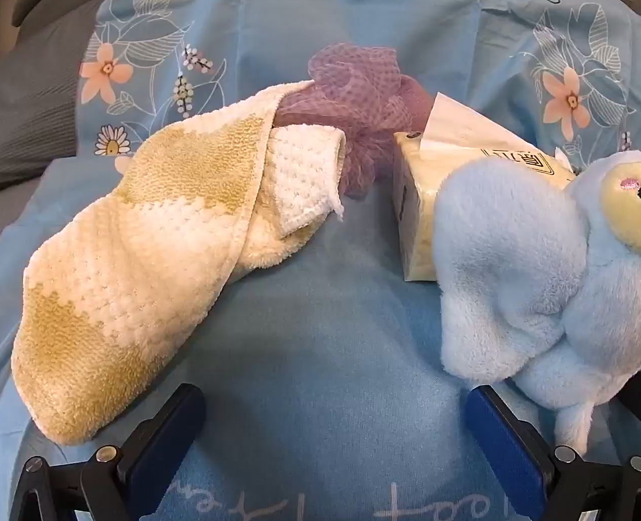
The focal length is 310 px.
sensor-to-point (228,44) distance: 28 cm
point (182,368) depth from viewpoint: 11 cm
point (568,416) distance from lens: 7 cm
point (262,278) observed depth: 15 cm
